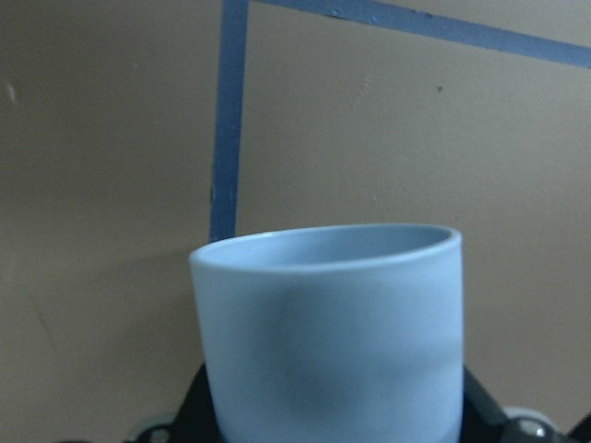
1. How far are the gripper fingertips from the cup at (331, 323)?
5.2 centimetres
